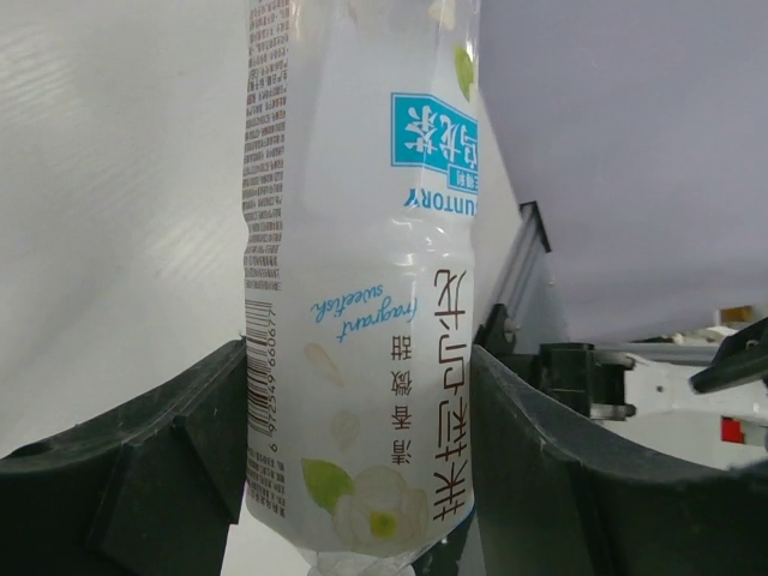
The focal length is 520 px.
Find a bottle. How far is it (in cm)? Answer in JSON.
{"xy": [360, 159], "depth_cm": 11.1}
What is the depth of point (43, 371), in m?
0.231
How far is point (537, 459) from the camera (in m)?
0.073
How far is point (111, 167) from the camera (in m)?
0.260
